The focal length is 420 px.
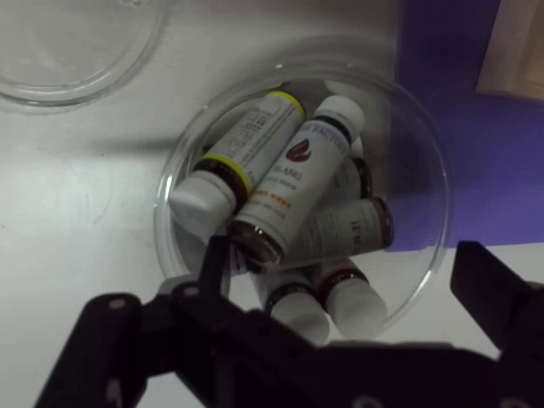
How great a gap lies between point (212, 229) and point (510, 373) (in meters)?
0.12

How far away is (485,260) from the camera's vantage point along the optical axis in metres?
0.14

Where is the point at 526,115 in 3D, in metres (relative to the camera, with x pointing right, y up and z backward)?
(0.148, 0.052, -0.246)

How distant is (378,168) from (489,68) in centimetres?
7.7

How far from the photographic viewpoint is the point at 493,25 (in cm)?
22.5

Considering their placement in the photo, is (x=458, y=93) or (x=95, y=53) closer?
(x=95, y=53)

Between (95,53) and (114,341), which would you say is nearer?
(114,341)

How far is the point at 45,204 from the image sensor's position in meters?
0.21

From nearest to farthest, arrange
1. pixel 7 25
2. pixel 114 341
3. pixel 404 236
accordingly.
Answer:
pixel 114 341, pixel 7 25, pixel 404 236

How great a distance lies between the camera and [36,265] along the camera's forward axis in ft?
0.71

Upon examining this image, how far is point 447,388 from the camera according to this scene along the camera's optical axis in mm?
84

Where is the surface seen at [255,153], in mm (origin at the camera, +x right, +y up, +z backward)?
(-7, 22, -181)

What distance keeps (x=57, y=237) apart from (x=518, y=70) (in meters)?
0.25

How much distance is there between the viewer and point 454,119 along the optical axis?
238mm

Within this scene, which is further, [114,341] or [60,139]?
[60,139]

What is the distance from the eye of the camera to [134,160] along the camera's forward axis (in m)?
0.21

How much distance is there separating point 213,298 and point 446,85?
18.8 centimetres

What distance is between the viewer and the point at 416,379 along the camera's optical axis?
0.283 feet

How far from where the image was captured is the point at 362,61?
220 millimetres

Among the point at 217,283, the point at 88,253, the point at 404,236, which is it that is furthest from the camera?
the point at 404,236

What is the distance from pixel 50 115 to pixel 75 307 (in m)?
0.10

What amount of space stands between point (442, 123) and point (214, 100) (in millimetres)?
129

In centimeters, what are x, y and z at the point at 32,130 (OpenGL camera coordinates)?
(-11.6, 3.6, -20.0)
